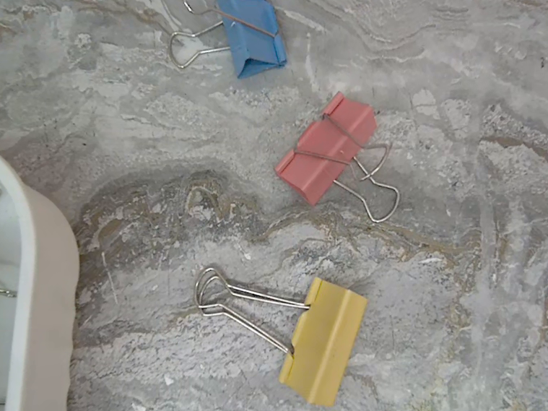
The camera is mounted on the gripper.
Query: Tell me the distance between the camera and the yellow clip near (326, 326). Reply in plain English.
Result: Roughly 22.5 cm.
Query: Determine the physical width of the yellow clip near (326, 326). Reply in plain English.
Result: Best guess: 2.9 cm.
